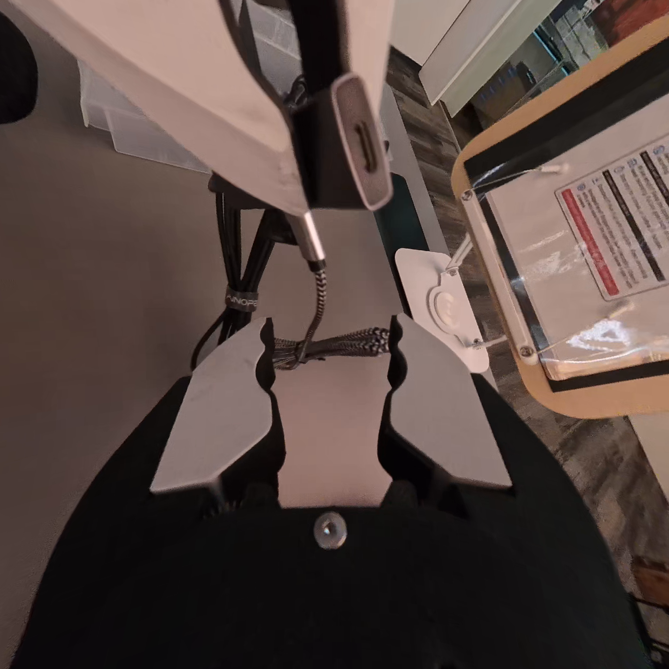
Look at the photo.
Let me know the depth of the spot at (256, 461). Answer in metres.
roughly 0.069 metres
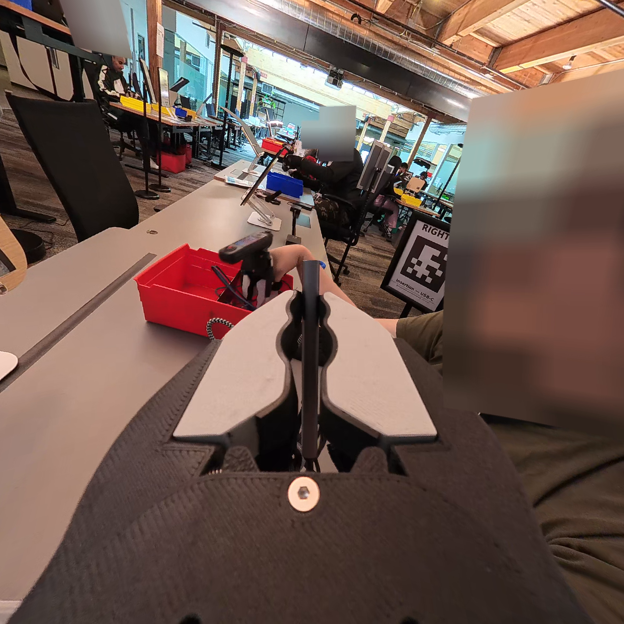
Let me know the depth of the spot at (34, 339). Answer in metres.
roughly 0.438 metres
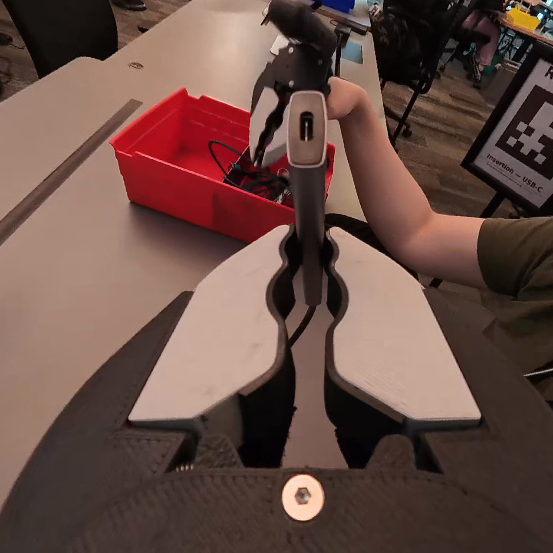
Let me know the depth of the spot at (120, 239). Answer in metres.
roughly 0.503 metres
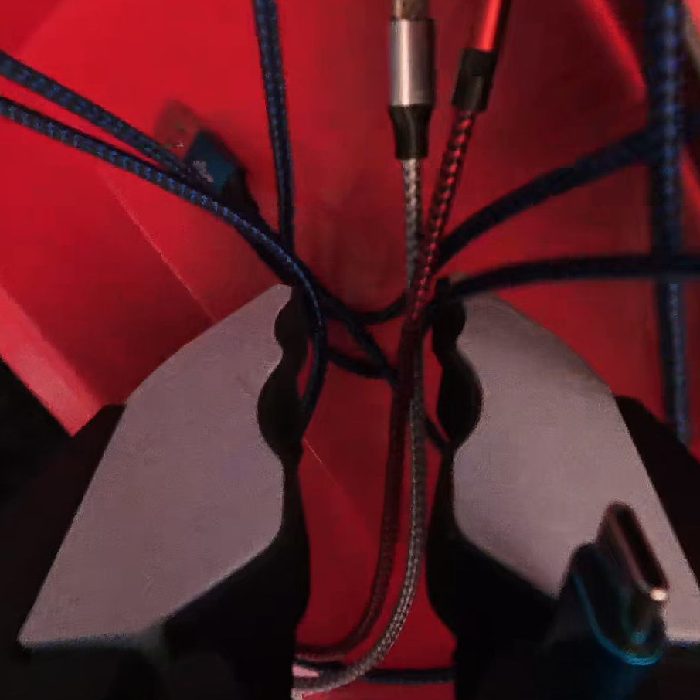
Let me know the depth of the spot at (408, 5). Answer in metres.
roughly 0.110 metres
